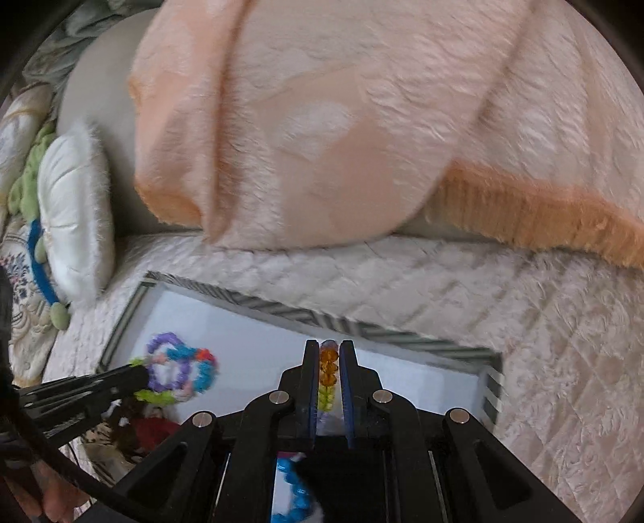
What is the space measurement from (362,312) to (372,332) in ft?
0.146

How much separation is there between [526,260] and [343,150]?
170mm

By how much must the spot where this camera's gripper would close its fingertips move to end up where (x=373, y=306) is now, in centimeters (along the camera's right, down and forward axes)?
(3.5, -2.2, 4.9)

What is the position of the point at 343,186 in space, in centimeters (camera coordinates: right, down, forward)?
(1.3, -6.8, 16.2)

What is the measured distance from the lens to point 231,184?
219mm

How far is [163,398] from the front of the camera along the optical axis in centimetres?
16.3

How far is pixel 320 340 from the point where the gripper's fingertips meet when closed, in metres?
0.040

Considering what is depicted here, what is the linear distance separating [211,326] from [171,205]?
0.159m

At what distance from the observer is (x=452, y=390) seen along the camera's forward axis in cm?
12.5

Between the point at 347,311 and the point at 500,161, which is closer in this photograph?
the point at 500,161

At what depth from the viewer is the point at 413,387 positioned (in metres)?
0.134

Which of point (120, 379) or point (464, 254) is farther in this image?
point (464, 254)

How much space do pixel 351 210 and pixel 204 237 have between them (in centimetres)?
24.0

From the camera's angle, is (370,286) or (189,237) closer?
(370,286)

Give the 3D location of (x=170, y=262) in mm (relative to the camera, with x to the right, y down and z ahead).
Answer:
(-222, -34, 309)

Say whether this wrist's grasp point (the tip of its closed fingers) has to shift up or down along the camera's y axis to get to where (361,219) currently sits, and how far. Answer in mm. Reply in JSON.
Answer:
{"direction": "up", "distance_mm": 86}

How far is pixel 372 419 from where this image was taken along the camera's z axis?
2.77 inches

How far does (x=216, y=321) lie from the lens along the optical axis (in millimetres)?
204

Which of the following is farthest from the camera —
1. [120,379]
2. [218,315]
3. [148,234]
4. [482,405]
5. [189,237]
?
[148,234]

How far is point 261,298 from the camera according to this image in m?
0.159

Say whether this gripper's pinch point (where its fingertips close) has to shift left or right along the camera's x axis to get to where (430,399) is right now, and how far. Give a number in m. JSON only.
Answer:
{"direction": "right", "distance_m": 0.062}

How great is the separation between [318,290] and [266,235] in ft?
0.247

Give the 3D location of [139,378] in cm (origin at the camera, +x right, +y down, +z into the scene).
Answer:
(-14.1, 7.1, 14.2)

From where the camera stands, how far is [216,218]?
251 millimetres

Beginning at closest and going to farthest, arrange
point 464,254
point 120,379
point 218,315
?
point 120,379 → point 464,254 → point 218,315

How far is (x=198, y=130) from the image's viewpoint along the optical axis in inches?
6.25

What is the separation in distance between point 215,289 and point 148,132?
0.557 ft
